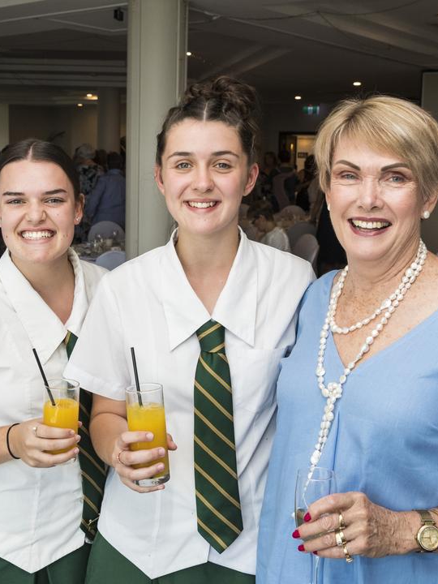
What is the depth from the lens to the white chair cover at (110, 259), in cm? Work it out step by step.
Edges: (99, 266), (124, 251)
True size across the line of sight ≈ 23.6 cm
Size in pixels = sqrt((124 - 99)^2 + (266 - 251)^2) = 29 px
Focal length ≈ 830 px
Depth = focal length * true size / size in pixels = 830 * 23.6 / 29 = 675.4 cm
